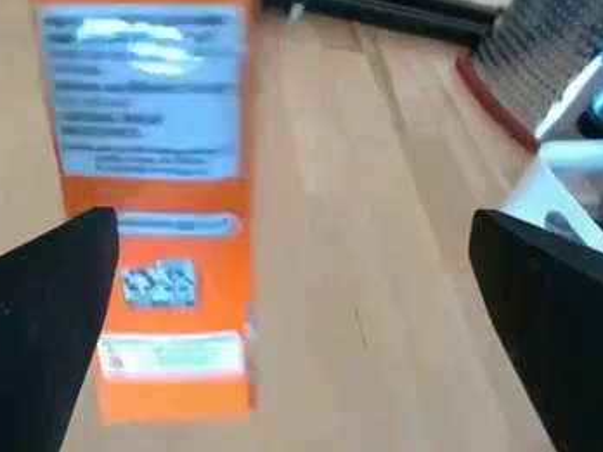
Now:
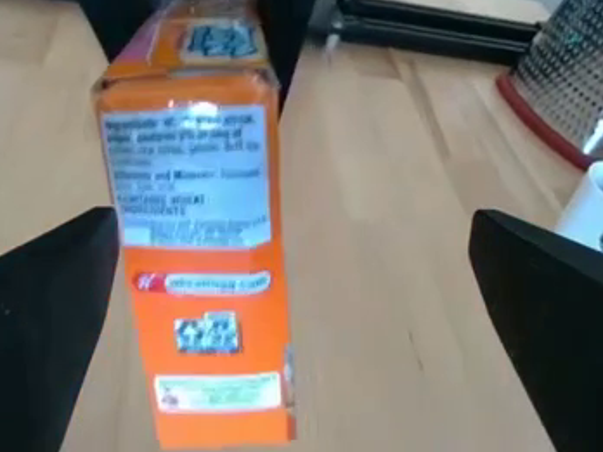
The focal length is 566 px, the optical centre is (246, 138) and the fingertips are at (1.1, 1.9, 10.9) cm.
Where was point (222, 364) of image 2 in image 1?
[176, 321]
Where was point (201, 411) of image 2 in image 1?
[151, 376]
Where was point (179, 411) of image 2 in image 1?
[126, 377]
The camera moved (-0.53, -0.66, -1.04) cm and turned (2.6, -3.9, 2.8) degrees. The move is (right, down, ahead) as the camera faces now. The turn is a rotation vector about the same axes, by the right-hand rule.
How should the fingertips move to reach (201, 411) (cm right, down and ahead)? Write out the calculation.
Same point in image 1: (151, 376)
Lens distortion: small
Corrected for the turn = (151, 376) rotated by (-2.6, 3.9, -2.8) degrees = (201, 408)
Disparity in y = 408 − 411 = -3 px, too small to triangulate
Estimated depth ≈ 15.4 cm
Right of the camera = (x − centre x) × depth / focal length = (201 − 246) × 15.4 / 566 = -1.2 cm
Down from the camera = (y − centre y) × depth / focal length = (411 − 138) × 15.4 / 566 = 7.4 cm
From the fingertips = (right, down, depth) − fingertips = (-1.2, 7.4, 15.4) − (1.1, 1.9, 10.9) = (-2.3, 5.5, 4.5) cm
Between the fingers? no
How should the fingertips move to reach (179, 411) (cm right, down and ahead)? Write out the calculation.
Same point in image 1: (126, 377)
Lens distortion: small
Corrected for the turn = (126, 377) rotated by (-2.6, 3.9, -2.8) degrees = (176, 410)
Disparity in x = 176 − 179 = -3 px, too small to triangulate
Estimated depth ≈ 15.4 cm
Right of the camera = (x − centre x) × depth / focal length = (179 − 246) × 15.4 / 566 = -1.8 cm
Down from the camera = (y − centre y) × depth / focal length = (411 − 138) × 15.4 / 566 = 7.4 cm
From the fingertips = (right, down, depth) − fingertips = (-1.8, 7.4, 15.4) − (1.1, 1.9, 10.9) = (-2.9, 5.5, 4.5) cm
Between the fingers? no
